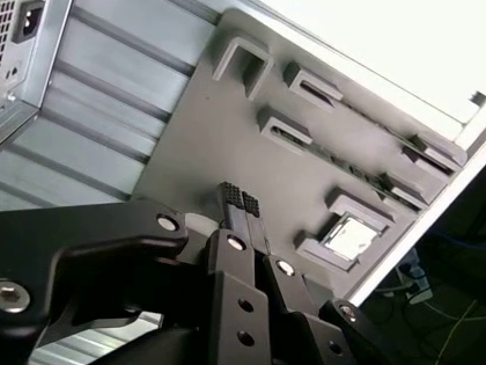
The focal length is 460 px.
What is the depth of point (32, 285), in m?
0.075
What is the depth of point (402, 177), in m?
0.368
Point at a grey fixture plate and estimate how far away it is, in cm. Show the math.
Pixel: (212, 144)
Endpoints: (180, 99), (414, 218)
Span in pixels = sqrt((414 - 180)**2 + (218 - 99)**2) = 263 px
Physical span ~ 21.8 cm
Distance from the camera = focal length * physical span / span in pixels = 460 * 21.8 / 263 = 38.1 cm
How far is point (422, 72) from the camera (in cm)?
33.0
